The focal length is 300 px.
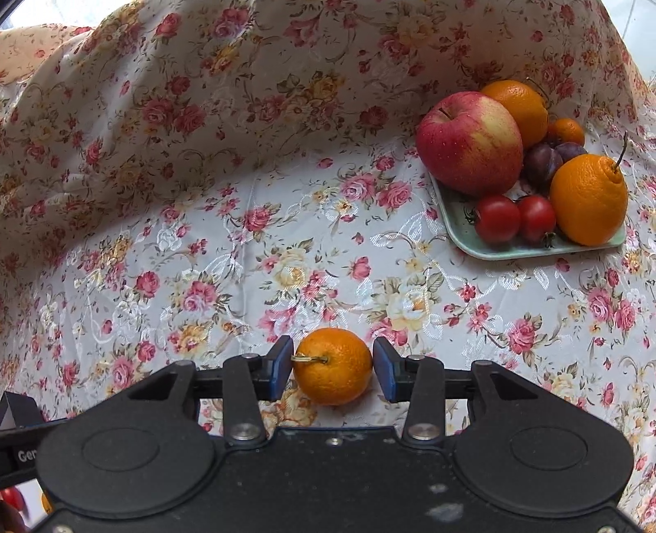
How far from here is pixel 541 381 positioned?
15.2 centimetres

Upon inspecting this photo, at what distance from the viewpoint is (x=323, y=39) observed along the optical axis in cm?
18.0

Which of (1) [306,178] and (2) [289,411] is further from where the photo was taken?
(1) [306,178]

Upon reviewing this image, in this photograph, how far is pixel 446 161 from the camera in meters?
0.177

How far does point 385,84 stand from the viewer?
21.7cm

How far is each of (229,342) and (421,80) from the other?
0.251 metres

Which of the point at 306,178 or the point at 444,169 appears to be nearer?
the point at 444,169

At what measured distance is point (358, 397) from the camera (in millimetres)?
165

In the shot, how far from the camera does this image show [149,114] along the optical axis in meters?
0.193

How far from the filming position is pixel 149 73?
0.165 meters

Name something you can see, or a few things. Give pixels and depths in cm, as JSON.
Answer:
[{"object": "floral cloth", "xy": [205, 103], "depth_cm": 20.0}, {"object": "small orange mandarin", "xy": [333, 366], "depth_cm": 14.4}, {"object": "apple", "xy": [470, 142], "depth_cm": 16.1}, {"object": "pale green tray", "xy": [463, 234], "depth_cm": 20.2}]

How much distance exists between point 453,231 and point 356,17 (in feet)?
0.569

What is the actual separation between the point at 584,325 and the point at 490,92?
0.634 ft

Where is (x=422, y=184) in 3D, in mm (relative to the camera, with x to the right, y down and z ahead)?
(65, -63, 220)

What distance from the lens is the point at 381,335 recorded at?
0.180 meters

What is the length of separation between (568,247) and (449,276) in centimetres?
10.5

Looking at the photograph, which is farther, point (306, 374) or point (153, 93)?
point (153, 93)

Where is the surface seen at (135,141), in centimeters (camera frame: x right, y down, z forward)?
(-17.5, -11.0, 20.7)
